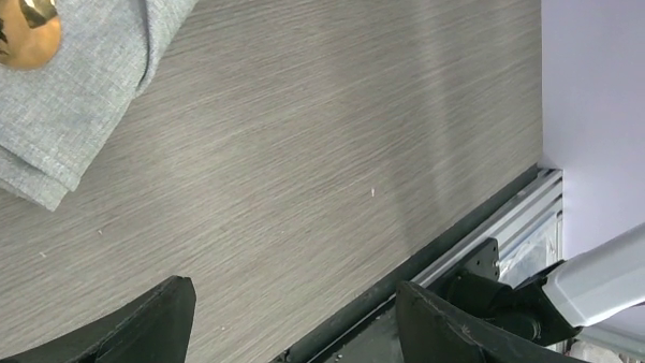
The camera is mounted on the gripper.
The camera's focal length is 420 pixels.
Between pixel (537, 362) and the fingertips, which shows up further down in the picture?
pixel (537, 362)
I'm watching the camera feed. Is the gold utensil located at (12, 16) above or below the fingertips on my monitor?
above
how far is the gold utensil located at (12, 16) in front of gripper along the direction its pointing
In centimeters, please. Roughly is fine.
13 cm
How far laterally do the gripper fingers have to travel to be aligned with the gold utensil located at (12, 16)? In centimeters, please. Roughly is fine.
14 cm left
